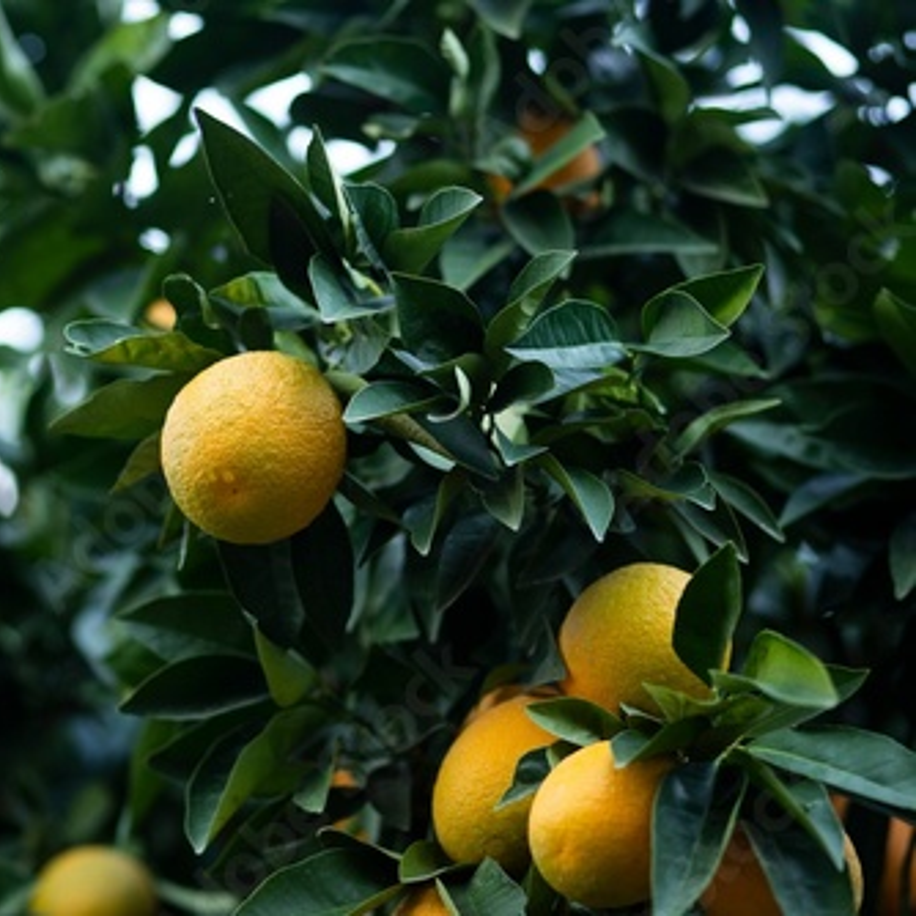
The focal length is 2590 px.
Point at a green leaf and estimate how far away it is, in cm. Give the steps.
Position in the image: (264, 201)
Opposite edges: (198, 111), (305, 278)
Apparent size = sqrt((305 - 198)^2 + (278 - 111)^2) = 198 px
Real size: about 7.8 cm
Distance = focal length * real size / apparent size = 2590 * 7.8 / 198 = 102.0 cm
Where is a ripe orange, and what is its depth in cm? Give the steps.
Position in the image: (253, 448)
Opposite edges: (209, 533), (300, 360)
Apparent size = sqrt((300 - 209)^2 + (533 - 360)^2) = 195 px
Real size: about 7.2 cm
Distance = focal length * real size / apparent size = 2590 * 7.2 / 195 = 95.6 cm
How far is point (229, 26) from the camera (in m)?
1.32
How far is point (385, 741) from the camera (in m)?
1.10
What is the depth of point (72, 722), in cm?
153.5
